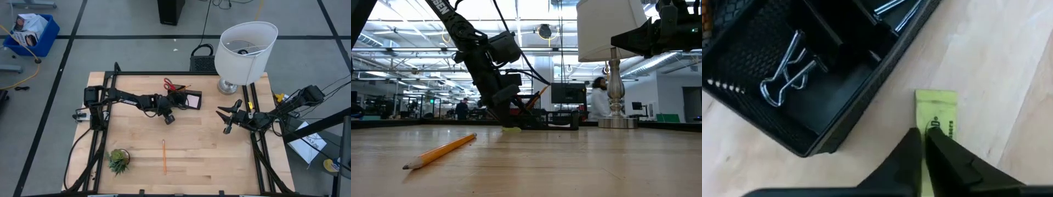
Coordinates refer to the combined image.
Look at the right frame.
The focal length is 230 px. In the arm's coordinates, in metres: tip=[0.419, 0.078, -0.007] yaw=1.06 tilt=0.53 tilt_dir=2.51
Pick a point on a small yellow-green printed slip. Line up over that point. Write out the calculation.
Small yellow-green printed slip: pixel (936, 109)
Spot straight below the gripper: (922, 135)
Error right in the picture ~ 0.003 m
Error up in the picture ~ 0.011 m
Picture right, in the arm's axes = (cos(yaw), sin(yaw)) = (cos(1.06), sin(1.06)) = (0.489, 0.872)
Picture up, in the arm's axes = (-sin(yaw), cos(yaw)) = (-0.872, 0.489)
Move = error right * picture right + error up * picture up = 0.003 * (0.489, 0.872) + 0.011 * (-0.872, 0.489) = (-0.008, 0.008) m
Goal = tip + move = (0.419, 0.078) + (-0.008, 0.008) = (0.411, 0.086) m
Distance to move = sqrt((-0.008)**2 + 0.008**2) = 0.011 m
Already lined up (within 0.02 m)? 0.011 < 0.02, so yes
